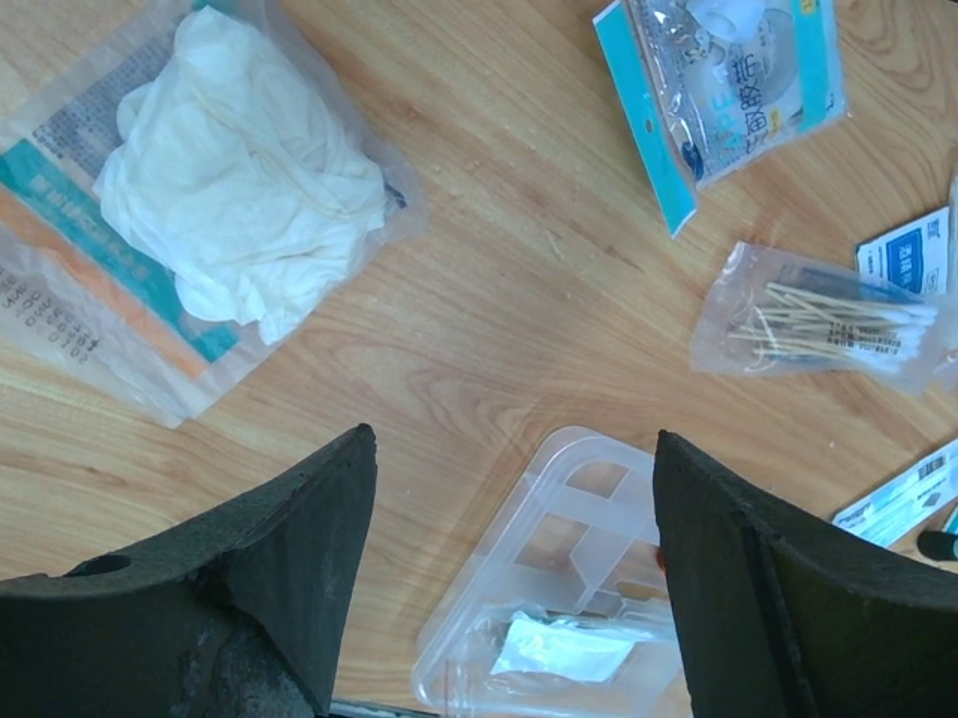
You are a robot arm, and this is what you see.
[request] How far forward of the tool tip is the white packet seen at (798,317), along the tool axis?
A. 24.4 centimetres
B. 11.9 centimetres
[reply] B.
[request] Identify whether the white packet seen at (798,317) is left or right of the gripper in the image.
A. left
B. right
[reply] B.
